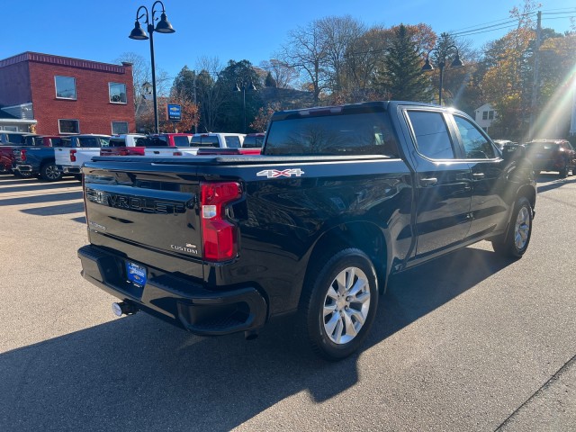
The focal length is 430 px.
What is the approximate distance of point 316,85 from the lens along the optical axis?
45562 millimetres

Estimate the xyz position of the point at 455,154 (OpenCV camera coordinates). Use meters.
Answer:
(1.79, -0.66, 4.64)

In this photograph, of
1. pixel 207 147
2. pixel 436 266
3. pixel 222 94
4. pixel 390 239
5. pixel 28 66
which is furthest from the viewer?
pixel 222 94

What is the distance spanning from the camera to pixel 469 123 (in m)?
5.10

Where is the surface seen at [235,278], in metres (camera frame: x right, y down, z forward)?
(-0.32, 0.38, 2.67)

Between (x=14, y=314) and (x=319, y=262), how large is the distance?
3232mm

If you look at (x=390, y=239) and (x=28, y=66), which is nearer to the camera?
(x=390, y=239)

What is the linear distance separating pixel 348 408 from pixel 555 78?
4743 centimetres

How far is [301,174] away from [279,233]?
0.45 metres

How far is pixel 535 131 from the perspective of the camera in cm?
3716

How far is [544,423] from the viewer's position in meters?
2.64

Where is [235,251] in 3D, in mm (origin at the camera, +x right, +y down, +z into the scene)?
(-321, 217, 2646)

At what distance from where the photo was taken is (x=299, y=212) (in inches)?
117

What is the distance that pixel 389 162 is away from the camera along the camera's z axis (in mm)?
3699

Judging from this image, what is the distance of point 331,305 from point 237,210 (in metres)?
1.17

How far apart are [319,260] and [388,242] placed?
2.78 feet

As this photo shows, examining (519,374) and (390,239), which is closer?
(519,374)

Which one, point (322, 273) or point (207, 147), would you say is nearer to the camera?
point (322, 273)

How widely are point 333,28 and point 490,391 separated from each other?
46.0m

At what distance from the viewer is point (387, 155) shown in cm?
396

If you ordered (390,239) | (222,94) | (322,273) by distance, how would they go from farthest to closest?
(222,94) > (390,239) > (322,273)

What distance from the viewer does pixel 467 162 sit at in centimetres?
472

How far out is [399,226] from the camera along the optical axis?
383 cm
